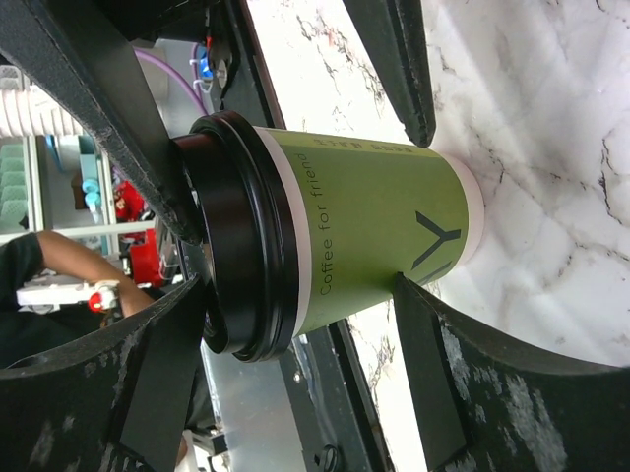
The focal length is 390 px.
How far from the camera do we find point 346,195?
0.13m

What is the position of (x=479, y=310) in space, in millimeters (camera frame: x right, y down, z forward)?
(76, 34, 180)

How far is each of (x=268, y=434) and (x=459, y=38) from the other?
1.556ft

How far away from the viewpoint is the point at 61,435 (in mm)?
64

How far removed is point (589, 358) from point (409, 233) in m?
0.08

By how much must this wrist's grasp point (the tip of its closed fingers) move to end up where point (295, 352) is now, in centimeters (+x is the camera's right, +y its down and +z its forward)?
(-1.5, 8.9, 21.7)

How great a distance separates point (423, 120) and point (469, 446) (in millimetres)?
80

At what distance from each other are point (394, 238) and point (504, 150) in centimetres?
6.5

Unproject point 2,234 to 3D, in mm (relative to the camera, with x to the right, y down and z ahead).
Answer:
(-1562, -17, 1892)

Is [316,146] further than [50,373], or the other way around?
[316,146]

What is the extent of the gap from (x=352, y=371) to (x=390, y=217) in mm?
197

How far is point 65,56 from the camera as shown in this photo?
0.08 metres

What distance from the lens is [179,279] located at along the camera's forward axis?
3.370 feet

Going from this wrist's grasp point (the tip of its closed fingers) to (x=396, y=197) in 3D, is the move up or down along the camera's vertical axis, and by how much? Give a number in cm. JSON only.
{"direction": "up", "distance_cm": 3.4}

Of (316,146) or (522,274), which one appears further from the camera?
(522,274)

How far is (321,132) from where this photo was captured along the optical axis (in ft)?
0.93

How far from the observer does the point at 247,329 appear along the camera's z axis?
4.72 inches

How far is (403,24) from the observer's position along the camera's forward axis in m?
0.09

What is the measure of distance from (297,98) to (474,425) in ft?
0.92

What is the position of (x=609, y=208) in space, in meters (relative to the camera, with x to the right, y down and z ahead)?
(0.098, -0.010, 0.128)

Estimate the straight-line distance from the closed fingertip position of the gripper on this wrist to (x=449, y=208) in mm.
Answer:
67

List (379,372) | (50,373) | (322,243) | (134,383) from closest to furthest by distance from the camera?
1. (50,373)
2. (134,383)
3. (322,243)
4. (379,372)

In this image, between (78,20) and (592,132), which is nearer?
(78,20)

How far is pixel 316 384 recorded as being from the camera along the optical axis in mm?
346

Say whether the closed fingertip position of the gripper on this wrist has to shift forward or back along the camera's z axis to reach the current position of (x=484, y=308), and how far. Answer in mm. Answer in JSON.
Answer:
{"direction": "forward", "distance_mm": 28}

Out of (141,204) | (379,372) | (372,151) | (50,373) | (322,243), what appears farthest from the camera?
(141,204)

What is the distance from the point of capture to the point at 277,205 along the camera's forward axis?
11.3 centimetres
